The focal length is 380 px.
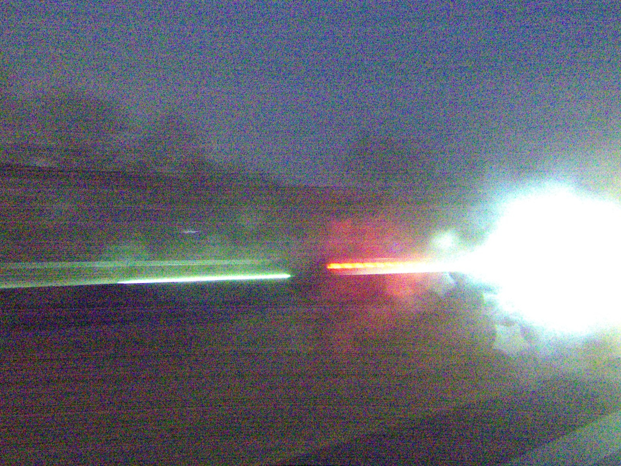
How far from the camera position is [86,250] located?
24.9 m

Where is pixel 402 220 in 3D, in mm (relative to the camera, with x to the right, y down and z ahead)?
(10546, -1352, 43776)

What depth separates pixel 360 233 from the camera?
128 ft

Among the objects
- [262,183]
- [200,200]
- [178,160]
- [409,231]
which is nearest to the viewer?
[178,160]

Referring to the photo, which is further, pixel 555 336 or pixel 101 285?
pixel 555 336

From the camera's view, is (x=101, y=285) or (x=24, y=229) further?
(x=24, y=229)

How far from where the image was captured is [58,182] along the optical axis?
1155 inches

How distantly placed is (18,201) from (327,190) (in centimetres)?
2654

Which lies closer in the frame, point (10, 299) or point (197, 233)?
point (10, 299)

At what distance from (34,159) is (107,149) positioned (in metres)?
6.70

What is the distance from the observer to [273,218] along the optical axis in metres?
35.5

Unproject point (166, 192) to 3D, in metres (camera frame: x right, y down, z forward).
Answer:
(-11.48, -3.09, 30.50)

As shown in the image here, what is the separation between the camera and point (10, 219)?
25.2m

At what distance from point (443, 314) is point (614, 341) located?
10.4 feet

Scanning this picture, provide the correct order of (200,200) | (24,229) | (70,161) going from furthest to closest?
(200,200)
(70,161)
(24,229)

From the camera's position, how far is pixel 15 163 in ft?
92.4

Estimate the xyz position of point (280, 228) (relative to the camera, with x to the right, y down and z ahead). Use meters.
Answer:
(-2.76, -0.37, 34.73)

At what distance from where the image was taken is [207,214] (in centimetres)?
3429

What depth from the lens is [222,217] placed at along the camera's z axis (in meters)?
33.6

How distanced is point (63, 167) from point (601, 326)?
1248 inches

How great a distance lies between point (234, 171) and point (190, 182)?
732 centimetres

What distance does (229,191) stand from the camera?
36.0 m

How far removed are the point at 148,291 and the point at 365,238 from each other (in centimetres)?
3553
